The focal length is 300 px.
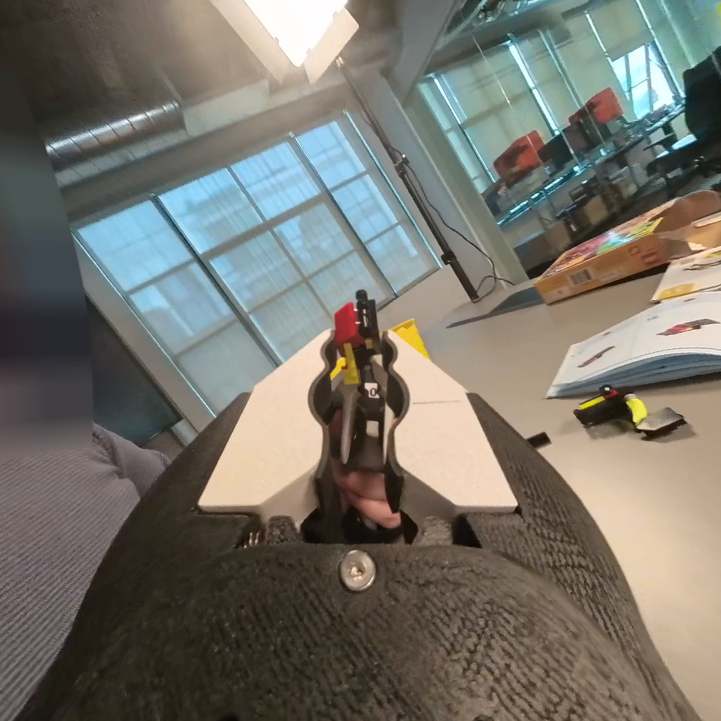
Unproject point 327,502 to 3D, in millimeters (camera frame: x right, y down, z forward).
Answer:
(-25, 110, 234)

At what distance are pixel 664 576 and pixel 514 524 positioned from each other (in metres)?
0.140

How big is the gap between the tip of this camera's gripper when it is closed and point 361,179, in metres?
3.878

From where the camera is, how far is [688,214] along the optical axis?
1.401 feet

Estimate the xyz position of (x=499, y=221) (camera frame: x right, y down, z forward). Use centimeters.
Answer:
(162.6, -162.6, 353.4)

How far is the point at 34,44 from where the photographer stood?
167.2cm

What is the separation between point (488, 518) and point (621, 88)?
6868mm

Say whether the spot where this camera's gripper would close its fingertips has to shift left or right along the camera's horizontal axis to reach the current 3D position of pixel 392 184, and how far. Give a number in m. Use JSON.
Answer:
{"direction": "right", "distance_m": 0.377}

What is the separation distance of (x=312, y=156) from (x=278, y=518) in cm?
395.8

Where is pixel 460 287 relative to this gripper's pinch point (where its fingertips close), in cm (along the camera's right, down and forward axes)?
(120.7, -87.5, 350.7)

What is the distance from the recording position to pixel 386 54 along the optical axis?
2805 mm

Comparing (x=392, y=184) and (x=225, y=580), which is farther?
(x=392, y=184)

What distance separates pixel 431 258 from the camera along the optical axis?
3.660 meters

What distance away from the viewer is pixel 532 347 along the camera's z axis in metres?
0.404

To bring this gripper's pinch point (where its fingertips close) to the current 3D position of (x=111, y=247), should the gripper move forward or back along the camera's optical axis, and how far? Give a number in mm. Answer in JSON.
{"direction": "forward", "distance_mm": 2481}

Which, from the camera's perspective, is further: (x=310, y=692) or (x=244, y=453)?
(x=244, y=453)

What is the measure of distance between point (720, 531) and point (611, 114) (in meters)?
5.619

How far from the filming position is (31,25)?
1.609 meters

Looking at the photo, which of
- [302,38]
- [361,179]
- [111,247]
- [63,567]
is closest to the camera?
[63,567]

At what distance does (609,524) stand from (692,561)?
3.4 cm

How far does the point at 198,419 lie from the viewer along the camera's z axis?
2700 mm

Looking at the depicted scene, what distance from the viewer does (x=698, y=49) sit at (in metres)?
3.961

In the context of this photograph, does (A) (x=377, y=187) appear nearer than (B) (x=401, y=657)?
No

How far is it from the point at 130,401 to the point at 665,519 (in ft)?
5.192

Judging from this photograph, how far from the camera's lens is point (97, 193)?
2519mm

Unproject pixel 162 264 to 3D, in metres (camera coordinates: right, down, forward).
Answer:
(-1.804, -0.874, 2.756)

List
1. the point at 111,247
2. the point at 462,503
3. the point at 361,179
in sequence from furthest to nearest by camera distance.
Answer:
the point at 361,179 > the point at 111,247 > the point at 462,503
